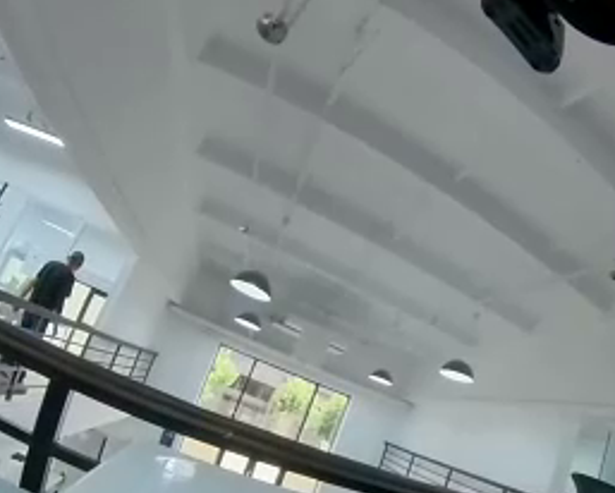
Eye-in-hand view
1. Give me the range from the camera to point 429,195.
approximately 11.9 feet
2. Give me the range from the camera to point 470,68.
approximately 7.8 feet
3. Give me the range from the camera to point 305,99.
approximately 11.5 feet
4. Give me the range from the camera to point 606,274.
approximately 10.1 feet
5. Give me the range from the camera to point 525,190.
approximately 10.1 feet
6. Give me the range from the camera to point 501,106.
approximately 8.6 feet
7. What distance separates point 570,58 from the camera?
approximately 6.6 feet
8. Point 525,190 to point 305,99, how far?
approximately 7.1 feet
